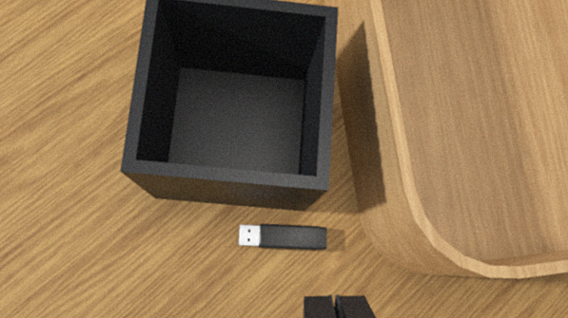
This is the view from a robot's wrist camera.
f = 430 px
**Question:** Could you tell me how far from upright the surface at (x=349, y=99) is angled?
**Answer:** 0°

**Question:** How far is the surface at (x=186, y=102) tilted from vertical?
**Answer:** 90°

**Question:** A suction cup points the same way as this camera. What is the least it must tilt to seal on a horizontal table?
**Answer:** 15°

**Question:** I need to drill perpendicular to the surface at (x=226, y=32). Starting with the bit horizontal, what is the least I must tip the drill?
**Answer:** 0°

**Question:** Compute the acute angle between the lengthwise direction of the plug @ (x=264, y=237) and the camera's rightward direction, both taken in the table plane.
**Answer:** 2°

